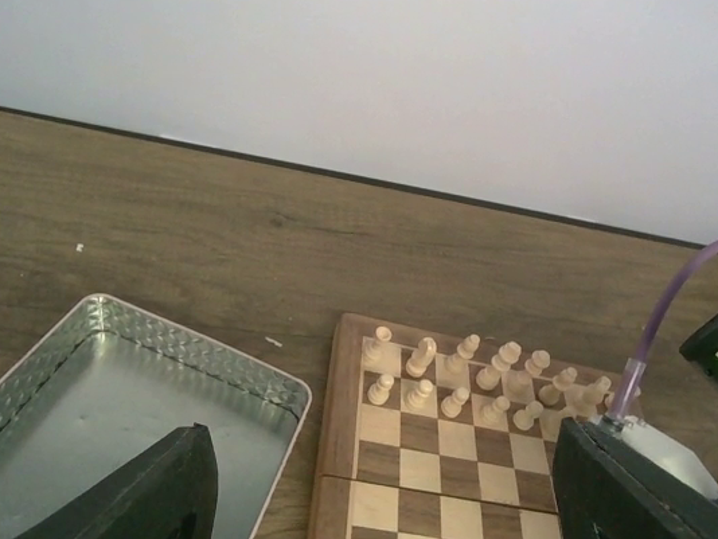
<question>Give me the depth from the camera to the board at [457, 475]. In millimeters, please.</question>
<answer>Roughly 380 millimeters</answer>
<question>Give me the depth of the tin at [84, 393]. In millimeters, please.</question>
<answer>Roughly 373 millimeters</answer>
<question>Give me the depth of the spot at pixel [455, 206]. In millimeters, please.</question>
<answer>Roughly 647 millimeters</answer>
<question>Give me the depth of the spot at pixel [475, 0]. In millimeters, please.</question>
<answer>Roughly 506 millimeters</answer>
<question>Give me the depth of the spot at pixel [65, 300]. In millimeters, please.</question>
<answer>Roughly 416 millimeters</answer>
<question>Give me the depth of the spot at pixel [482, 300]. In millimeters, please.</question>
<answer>Roughly 547 millimeters</answer>
